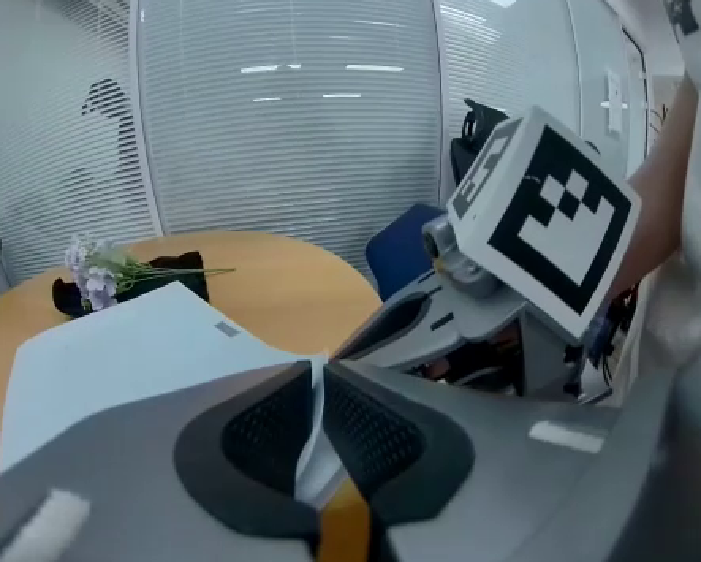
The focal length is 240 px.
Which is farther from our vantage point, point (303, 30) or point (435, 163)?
point (435, 163)

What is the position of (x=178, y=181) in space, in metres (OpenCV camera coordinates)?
(-0.584, -0.329, 0.635)

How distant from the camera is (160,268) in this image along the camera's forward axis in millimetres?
401

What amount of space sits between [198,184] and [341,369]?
839mm

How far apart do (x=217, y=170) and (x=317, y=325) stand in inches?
26.50

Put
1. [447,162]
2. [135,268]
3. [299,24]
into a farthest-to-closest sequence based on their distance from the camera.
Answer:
[447,162] → [299,24] → [135,268]

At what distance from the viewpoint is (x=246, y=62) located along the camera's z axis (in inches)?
20.28

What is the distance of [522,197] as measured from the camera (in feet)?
0.235

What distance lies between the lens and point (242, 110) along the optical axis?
590 mm

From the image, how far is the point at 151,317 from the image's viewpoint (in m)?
0.218

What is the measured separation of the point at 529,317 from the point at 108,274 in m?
0.480

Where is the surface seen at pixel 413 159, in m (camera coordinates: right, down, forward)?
(0.253, -0.456, 0.830)

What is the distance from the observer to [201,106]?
544 millimetres

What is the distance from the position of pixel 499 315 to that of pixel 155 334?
0.892 feet

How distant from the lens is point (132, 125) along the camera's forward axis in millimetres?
482

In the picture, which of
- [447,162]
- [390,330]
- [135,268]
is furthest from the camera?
[447,162]

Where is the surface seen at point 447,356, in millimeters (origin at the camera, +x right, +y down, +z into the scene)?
(50, 39, 120)

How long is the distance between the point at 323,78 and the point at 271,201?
1.522 ft

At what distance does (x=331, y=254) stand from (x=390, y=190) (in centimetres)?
47.2

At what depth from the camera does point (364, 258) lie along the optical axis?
0.978 m

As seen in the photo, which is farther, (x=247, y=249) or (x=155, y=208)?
(x=155, y=208)

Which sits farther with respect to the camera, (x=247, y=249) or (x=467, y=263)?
(x=247, y=249)

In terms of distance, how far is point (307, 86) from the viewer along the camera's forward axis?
61.0 centimetres
